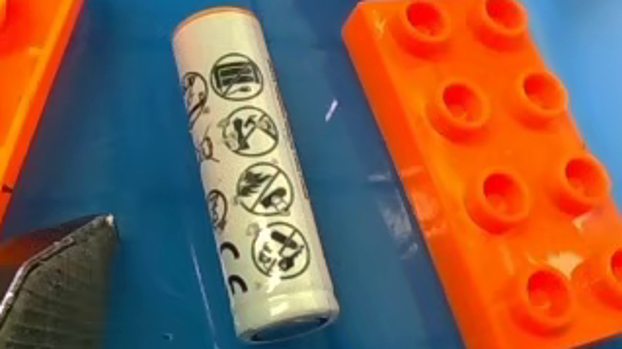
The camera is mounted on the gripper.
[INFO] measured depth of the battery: 98 mm
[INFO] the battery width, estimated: 13 mm
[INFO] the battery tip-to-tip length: 48 mm
